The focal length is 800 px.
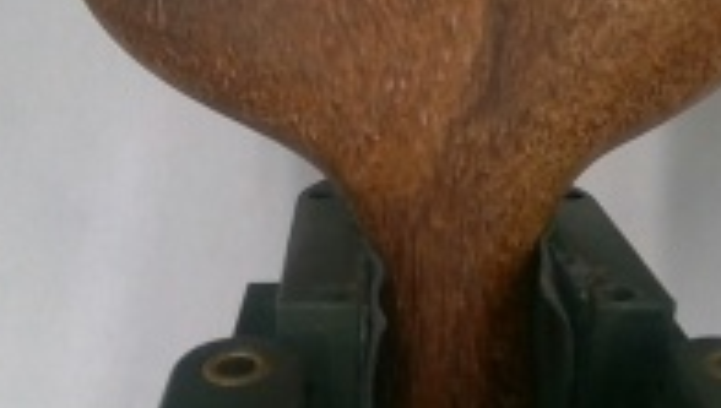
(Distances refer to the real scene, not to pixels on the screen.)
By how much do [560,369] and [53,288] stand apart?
4.22 inches

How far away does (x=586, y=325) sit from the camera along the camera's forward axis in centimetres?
7.1

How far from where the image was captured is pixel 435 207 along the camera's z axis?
0.258 ft

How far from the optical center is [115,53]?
155 millimetres

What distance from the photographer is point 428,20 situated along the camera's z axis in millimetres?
75

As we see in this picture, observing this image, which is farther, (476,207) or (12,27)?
(12,27)

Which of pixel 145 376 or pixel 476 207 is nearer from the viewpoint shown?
pixel 476 207

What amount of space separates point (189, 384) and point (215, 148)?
92 mm

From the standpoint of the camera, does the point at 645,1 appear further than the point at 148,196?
No

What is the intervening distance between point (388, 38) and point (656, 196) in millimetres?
98

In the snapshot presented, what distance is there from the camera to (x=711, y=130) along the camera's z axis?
0.517ft

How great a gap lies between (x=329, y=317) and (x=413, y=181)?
16mm

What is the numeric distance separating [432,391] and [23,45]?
115 mm

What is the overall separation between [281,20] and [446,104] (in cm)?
1.8

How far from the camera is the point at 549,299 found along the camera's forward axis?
0.251 feet

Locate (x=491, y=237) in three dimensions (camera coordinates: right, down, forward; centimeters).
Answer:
(1.3, 0.3, 8.0)

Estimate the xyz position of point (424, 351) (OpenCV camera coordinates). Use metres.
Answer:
(0.007, 0.015, 0.081)

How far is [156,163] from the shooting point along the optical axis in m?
0.152

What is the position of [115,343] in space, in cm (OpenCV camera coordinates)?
(-4.5, 2.6, 14.8)

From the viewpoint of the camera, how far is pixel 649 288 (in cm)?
7.3

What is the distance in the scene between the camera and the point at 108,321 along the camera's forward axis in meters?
0.149
